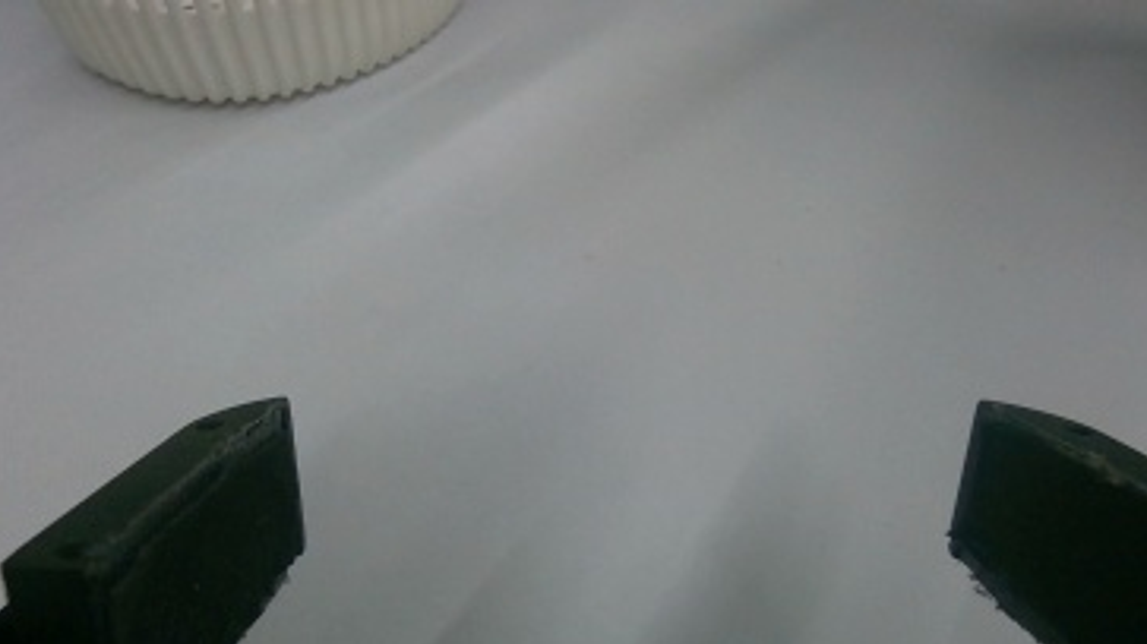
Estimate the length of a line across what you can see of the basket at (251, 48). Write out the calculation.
Actual span ≈ 10.4 cm
Edges: (74, 52), (409, 52)
Apparent span = 409 − 74 = 335 px
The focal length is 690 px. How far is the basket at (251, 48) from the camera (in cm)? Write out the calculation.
Distance = focal length × actual span / apparent span = 690 × 10.4 / 335 = 21.4 cm
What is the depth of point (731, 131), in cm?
23.6
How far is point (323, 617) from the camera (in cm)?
13.0
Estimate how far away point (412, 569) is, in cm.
13.7
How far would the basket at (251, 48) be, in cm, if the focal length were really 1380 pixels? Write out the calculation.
Distance = focal length × actual span / apparent span = 1380 × 10.4 / 335 = 42.8 cm
